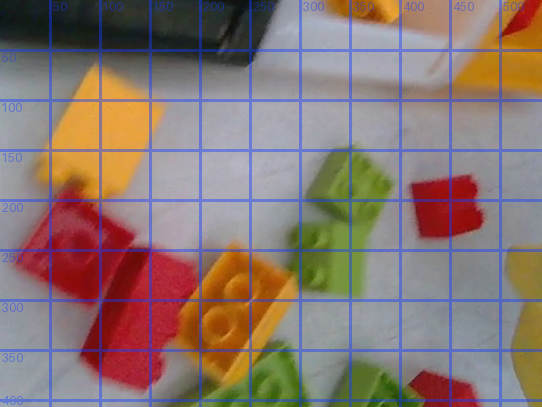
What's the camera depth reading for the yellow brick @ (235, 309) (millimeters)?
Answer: 212
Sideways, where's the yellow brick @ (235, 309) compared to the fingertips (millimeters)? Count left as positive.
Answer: 4
